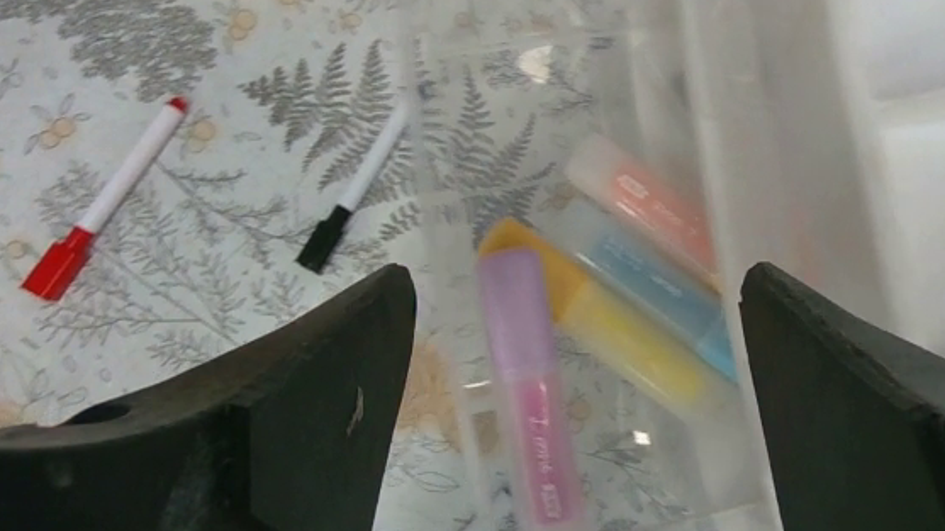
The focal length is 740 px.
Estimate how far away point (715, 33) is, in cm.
25.0
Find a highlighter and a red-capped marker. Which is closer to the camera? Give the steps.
Highlighter: at (545, 479), depth ≈ 26.3 cm
Red-capped marker: at (56, 270), depth ≈ 31.9 cm
Compare the depths: 26.3 < 31.9
Closer: highlighter
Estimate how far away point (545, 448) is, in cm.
26.2
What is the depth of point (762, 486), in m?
0.264
